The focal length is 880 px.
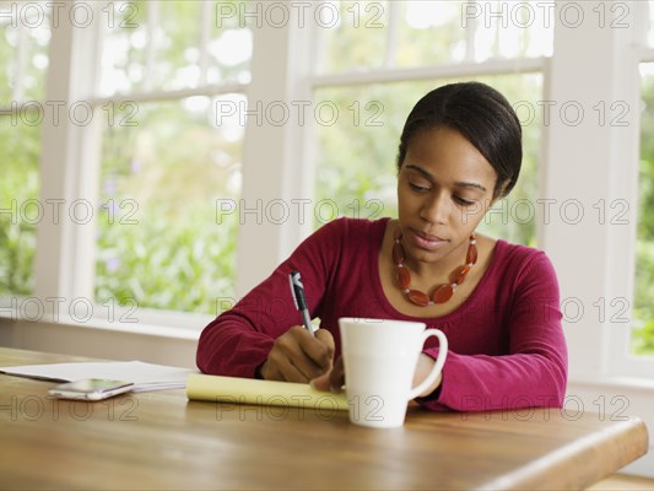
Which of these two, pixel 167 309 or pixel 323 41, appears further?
pixel 167 309

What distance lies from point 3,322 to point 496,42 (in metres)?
3.24

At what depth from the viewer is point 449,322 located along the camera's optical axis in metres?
1.75

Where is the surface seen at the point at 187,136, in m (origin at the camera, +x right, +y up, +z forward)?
(-1.04, 0.81, 6.58)

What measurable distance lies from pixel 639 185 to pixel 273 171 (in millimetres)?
1566

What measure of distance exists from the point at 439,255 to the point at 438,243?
5 centimetres

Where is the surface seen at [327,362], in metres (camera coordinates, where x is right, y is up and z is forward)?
(0.00, -0.17, 1.31)

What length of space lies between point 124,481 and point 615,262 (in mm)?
2616

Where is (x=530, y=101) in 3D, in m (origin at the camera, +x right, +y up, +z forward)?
(0.77, 0.55, 3.34)

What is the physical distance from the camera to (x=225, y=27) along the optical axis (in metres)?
4.69

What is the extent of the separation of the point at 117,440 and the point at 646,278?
365cm

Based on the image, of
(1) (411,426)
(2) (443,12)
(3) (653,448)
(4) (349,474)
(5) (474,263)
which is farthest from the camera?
(2) (443,12)

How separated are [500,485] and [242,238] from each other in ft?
10.6

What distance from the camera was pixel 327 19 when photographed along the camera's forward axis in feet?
13.1

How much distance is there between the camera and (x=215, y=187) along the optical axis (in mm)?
6122

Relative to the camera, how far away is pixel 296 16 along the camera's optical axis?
3945 millimetres

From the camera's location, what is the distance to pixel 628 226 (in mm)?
3073

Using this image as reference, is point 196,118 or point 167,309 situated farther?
point 196,118

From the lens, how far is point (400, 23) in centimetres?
379

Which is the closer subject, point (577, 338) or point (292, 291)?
point (292, 291)

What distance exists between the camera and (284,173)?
12.8 ft

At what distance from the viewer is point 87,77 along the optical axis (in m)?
4.88

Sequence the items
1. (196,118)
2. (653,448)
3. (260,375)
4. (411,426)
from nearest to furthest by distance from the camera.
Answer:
1. (411,426)
2. (260,375)
3. (653,448)
4. (196,118)
